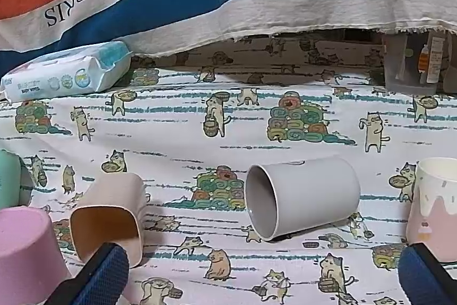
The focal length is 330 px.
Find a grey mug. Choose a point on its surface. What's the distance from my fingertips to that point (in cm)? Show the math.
Where the fingertips would meet: at (267, 240), depth ≈ 12.9 cm
Grey mug: at (301, 199), depth ≈ 32.1 cm
Ahead = object depth - fingertip depth = 32.1 - 12.9 = 19.2 cm
Right of the fingertips ≈ 3.6 cm
Down from the fingertips ≈ 1.2 cm
Distance = √(ahead² + right² + down²) = √(19.2² + 3.6² + 1.2²) = 19.6 cm
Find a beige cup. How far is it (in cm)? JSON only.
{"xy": [110, 218], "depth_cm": 32.2}
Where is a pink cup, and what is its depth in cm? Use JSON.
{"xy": [9, 260], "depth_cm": 11.4}
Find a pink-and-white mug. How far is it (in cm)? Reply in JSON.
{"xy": [450, 212], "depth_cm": 26.9}
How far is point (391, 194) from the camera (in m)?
0.407
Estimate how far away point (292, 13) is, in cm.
35.0
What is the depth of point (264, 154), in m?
0.412
